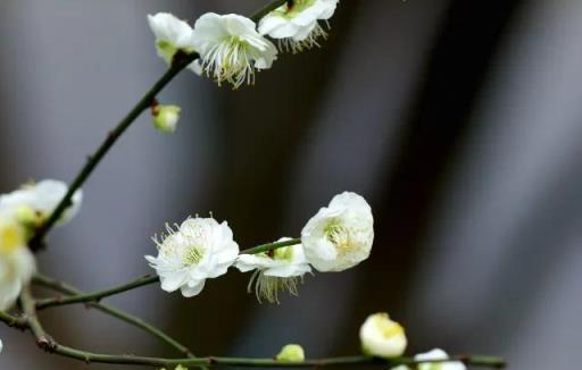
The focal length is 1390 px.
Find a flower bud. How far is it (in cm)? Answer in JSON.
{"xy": [382, 336], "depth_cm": 34.7}
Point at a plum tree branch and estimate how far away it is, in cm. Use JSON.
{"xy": [113, 312], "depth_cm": 43.1}
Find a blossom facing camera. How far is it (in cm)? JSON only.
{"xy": [193, 254], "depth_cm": 40.7}
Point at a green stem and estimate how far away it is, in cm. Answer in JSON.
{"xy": [141, 282], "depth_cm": 39.1}
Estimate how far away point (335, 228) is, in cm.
38.4
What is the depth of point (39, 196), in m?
0.49
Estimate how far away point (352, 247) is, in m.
0.38
